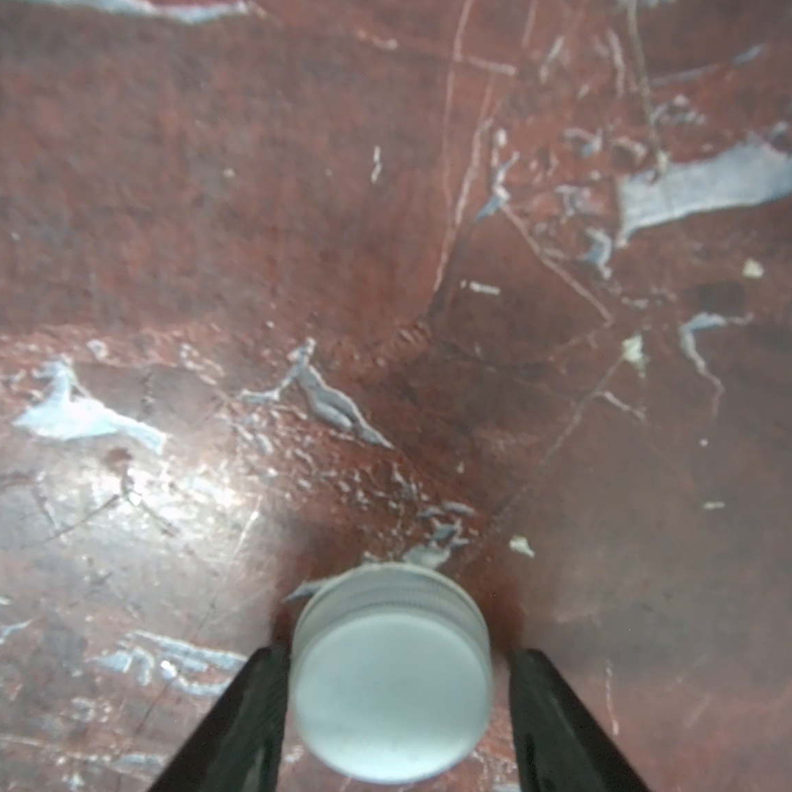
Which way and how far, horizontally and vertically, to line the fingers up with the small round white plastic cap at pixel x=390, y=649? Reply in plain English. The in-plane displacement between the gripper axis and the small round white plastic cap at pixel x=390, y=649 amounts to 0.1 inches left and 0.5 inches up.
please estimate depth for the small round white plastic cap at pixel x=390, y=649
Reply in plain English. Along the camera's viewing axis, the small round white plastic cap at pixel x=390, y=649 is 3.4 inches out.
